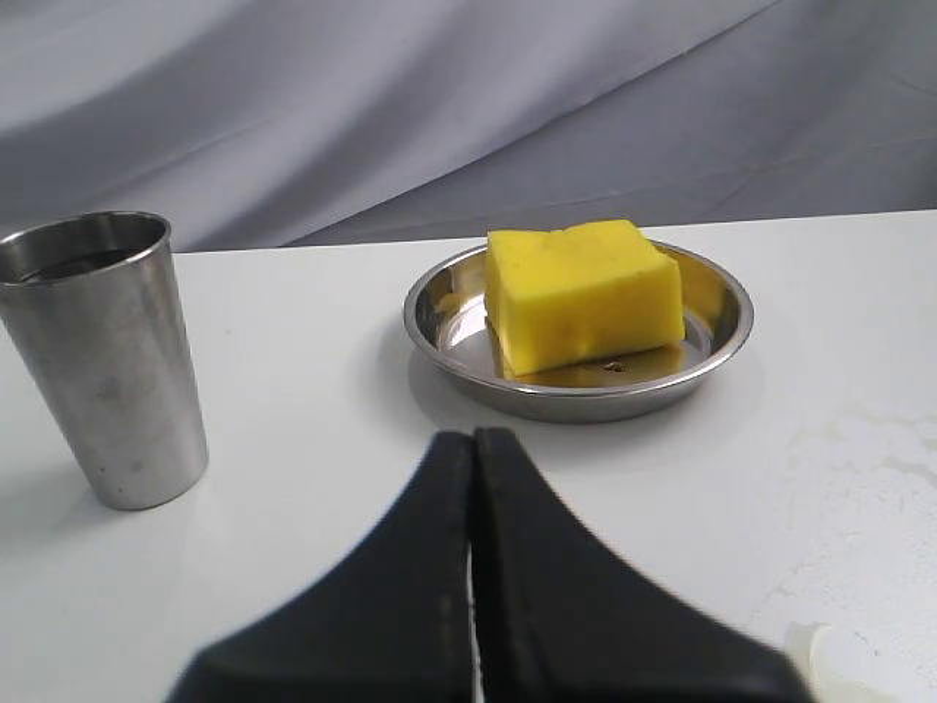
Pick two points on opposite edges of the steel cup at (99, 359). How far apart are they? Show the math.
Actual size: about 15.7 cm
Edges: (75, 217), (125, 510)
Size in the image = sqrt((125 - 75)^2 + (510 - 217)^2) = 297 px
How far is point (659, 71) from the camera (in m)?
1.032
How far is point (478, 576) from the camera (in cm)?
10.1
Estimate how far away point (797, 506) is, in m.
0.359
